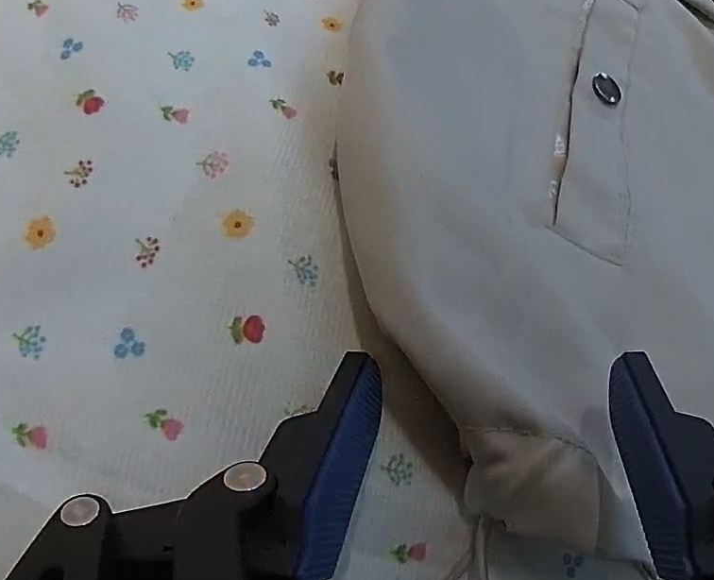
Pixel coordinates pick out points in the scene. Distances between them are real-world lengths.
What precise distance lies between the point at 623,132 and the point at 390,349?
133mm

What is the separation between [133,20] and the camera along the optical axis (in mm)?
142

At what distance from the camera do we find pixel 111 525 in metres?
0.077

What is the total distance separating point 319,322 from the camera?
5.14 inches

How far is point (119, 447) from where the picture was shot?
0.106m

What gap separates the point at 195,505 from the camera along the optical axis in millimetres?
78

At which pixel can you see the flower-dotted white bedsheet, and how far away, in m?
(13,88), 0.122 m

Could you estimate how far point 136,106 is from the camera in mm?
134

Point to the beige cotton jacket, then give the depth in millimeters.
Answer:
(676, 163), 203 millimeters

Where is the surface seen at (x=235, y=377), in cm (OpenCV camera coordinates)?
(-2.6, 1.8, 12.0)

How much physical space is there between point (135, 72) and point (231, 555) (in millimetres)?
119

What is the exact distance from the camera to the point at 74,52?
0.132 meters

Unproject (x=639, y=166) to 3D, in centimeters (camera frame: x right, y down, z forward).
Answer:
(10.4, -4.5, 19.3)

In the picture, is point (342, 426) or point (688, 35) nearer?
point (342, 426)

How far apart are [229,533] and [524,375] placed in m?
0.075

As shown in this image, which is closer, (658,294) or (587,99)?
(658,294)

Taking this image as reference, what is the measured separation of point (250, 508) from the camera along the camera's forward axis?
0.078 metres

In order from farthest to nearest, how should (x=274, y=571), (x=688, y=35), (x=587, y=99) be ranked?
(x=688, y=35) > (x=587, y=99) > (x=274, y=571)

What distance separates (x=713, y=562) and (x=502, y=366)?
2.54 inches
